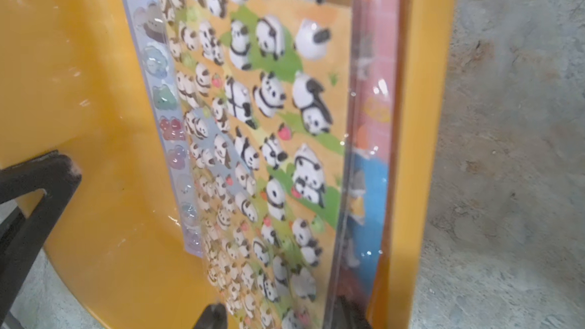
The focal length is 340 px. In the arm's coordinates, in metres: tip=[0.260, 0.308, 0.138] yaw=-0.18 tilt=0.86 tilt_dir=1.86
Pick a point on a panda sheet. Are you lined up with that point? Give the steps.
Panda sheet: pixel (270, 40)
Spot straight below the gripper: (296, 307)
Gap right in the picture ~ 0.013 m, after correcting for the viewing angle (in raw pixels, the point is left of the landing spot)
Gap up in the picture ~ 0.060 m
Picture right, in the arm's axes = (cos(yaw), sin(yaw)) = (cos(-0.18), sin(-0.18)) = (0.984, -0.179)
Picture up, in the arm's axes = (-sin(yaw), cos(yaw)) = (0.179, 0.984)
Move = gap right * picture right + gap up * picture up = 0.013 * (0.984, -0.179) + 0.060 * (0.179, 0.984) = (0.024, 0.057) m
Goal = tip + move = (0.260, 0.308) + (0.024, 0.057) = (0.284, 0.365) m
Length of the move = sqrt(0.024**2 + 0.057**2) = 0.062 m
Lined up (within 0.02 m)? 0.062 >= 0.02, so no
